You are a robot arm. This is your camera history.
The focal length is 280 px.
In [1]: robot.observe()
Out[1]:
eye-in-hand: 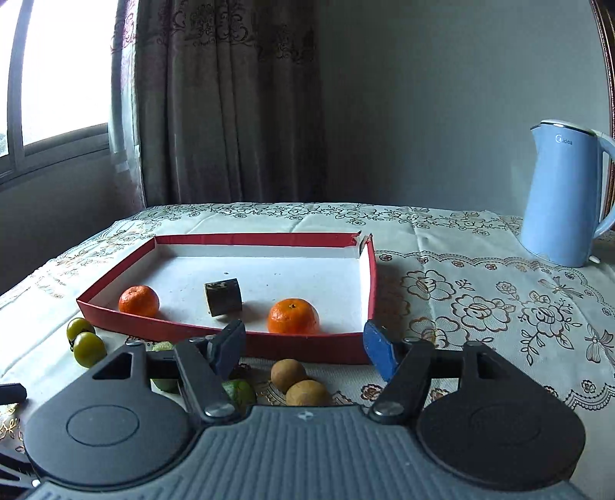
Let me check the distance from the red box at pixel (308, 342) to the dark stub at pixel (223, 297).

Around 10.7 centimetres.

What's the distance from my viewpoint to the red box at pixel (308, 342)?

Around 20.6 centimetres.

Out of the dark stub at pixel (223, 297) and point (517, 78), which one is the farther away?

Point (517, 78).

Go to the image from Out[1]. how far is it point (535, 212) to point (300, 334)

Around 43.8 centimetres.

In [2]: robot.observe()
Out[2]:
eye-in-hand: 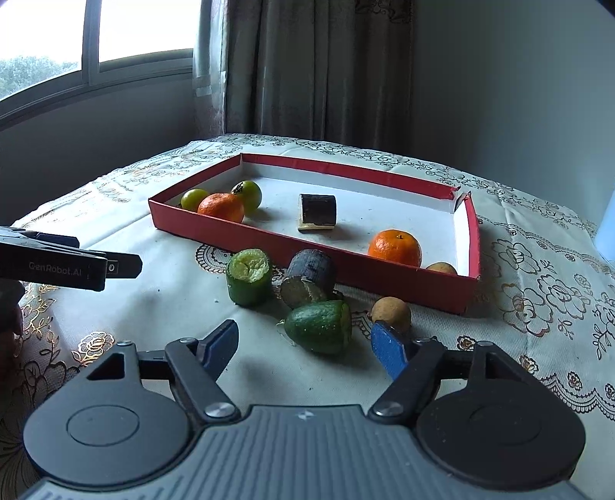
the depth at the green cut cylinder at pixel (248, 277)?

Around 18.4 centimetres.

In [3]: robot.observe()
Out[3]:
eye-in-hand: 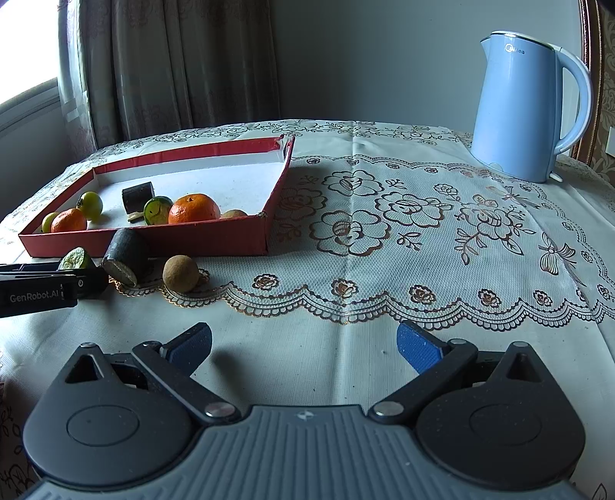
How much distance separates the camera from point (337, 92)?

Around 104.2 centimetres.

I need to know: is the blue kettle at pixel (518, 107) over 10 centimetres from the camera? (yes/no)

Yes.

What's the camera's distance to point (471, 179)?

Around 31.9 centimetres.

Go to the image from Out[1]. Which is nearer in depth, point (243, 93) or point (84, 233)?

Point (84, 233).

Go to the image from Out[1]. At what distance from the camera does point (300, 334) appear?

Around 20.4 centimetres.

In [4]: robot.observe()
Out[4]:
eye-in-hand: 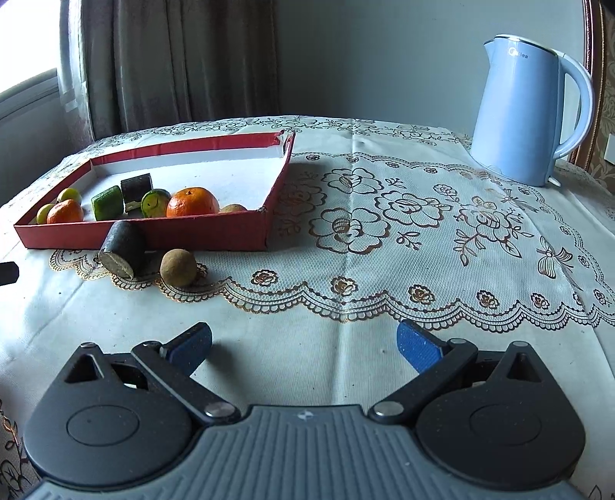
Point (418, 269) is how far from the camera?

Around 19.4 centimetres.

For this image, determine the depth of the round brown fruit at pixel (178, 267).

Around 17.2 centimetres.

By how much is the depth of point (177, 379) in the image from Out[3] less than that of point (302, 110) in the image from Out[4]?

110.1 centimetres.

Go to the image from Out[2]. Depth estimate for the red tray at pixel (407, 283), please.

Around 19.1 centimetres.

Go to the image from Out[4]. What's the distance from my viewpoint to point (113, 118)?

Around 63.4 centimetres.

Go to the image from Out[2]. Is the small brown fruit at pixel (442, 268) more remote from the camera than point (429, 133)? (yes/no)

No.

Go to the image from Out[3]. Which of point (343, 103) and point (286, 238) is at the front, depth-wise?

Point (286, 238).

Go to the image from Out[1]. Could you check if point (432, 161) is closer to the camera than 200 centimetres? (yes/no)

Yes.

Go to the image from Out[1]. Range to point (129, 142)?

Around 68.6 centimetres.

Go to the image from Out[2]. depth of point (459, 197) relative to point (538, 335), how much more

Around 14.9 centimetres.

